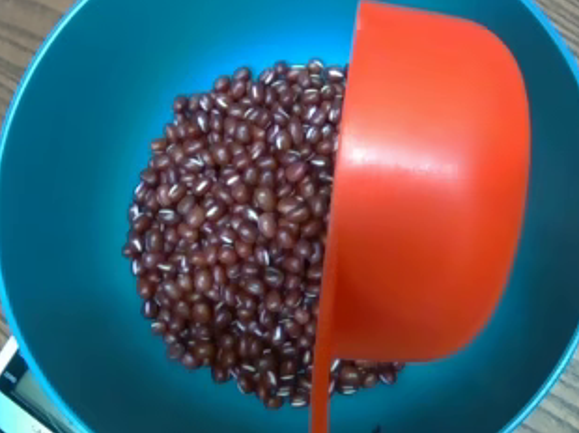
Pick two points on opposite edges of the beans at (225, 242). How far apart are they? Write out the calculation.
Actual size ≈ 11.0 cm
Endpoints: (210, 374), (245, 69)
Apparent size = √((245 − 210)² + (374 − 69)²) = 307 px
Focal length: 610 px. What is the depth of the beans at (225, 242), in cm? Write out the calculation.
Depth = focal length × actual size / apparent size = 610 × 11.0 / 307 = 21.9 cm
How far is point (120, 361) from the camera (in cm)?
18.8
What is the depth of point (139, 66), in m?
0.198
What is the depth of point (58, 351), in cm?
16.6
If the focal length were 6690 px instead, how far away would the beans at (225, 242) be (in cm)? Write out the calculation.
Depth = focal length × actual size / apparent size = 6690 × 11.0 / 307 = 239.7 cm
